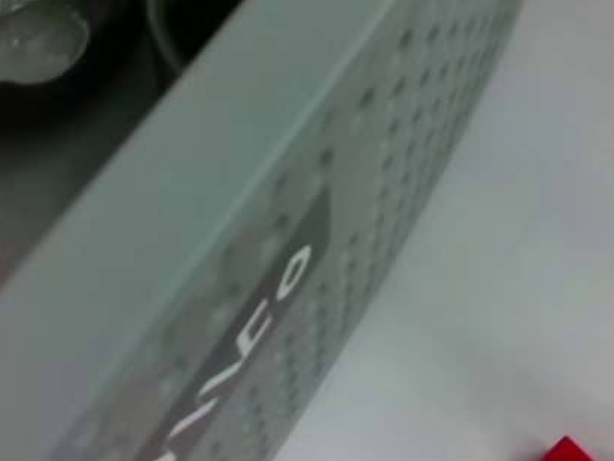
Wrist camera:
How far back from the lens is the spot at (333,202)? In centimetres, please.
12.0 cm

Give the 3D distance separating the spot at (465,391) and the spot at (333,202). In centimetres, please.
11.1 cm

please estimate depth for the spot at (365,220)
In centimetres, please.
14.9 cm

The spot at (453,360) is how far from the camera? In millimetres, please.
220 mm

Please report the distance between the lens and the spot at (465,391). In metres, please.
0.217 m

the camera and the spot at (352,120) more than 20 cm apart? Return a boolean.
false

